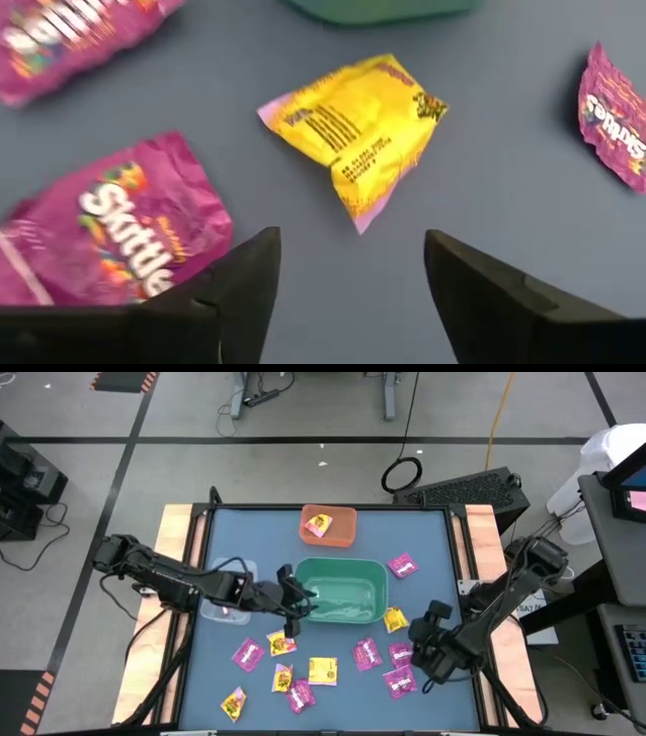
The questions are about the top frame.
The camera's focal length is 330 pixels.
**Question:** Give the along-axis distance from the fingertip plane to the yellow packet near <358, 125>. Measure in cm.
**Answer:** 4.5

**Question:** Up or down from the gripper's aim in the wrist cam: how far to the yellow packet near <358, 125>? Measure in cm. Count down as positive.
**Answer:** -2.9

